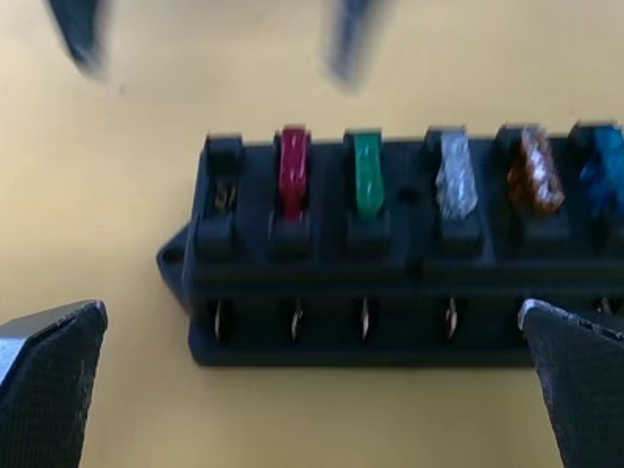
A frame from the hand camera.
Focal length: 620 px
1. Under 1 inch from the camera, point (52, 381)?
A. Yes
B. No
B. No
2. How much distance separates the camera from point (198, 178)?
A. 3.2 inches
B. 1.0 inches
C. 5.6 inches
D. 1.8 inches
C. 5.6 inches
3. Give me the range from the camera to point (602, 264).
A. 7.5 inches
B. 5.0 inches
B. 5.0 inches
